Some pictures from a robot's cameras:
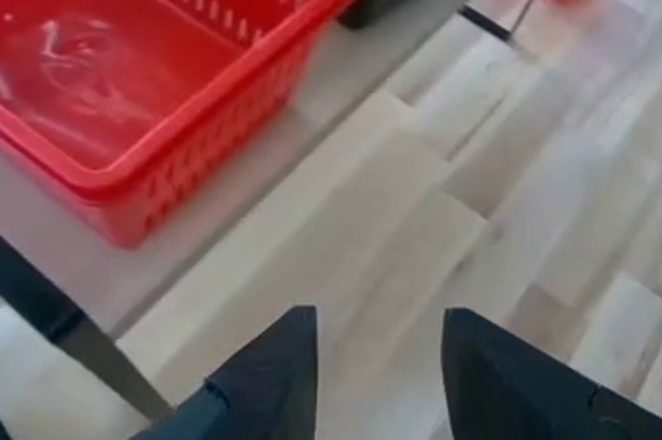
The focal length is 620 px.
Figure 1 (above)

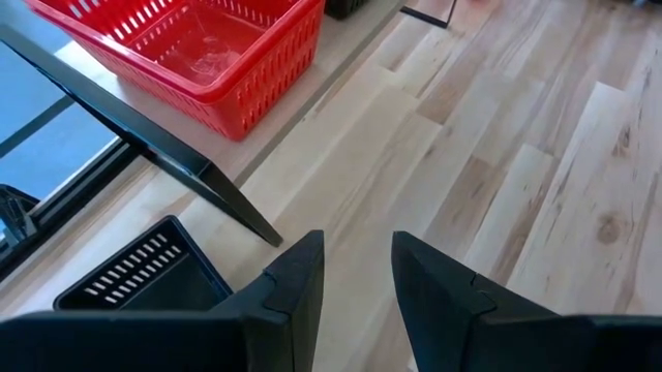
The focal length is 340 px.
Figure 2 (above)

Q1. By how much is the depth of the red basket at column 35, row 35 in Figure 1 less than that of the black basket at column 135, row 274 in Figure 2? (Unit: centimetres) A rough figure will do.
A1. 7 centimetres

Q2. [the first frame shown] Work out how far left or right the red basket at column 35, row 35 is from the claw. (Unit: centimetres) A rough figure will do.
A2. 13 centimetres to the left

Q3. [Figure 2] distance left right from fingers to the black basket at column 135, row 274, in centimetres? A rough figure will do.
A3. 19 centimetres to the left

